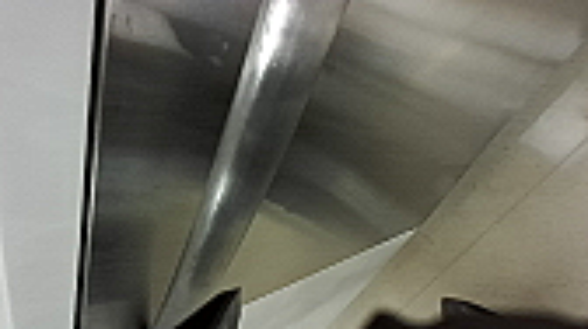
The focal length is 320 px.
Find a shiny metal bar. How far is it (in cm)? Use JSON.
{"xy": [295, 22], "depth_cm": 13.7}
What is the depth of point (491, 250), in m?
0.755
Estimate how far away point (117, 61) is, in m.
0.142
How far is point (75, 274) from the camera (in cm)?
20.6
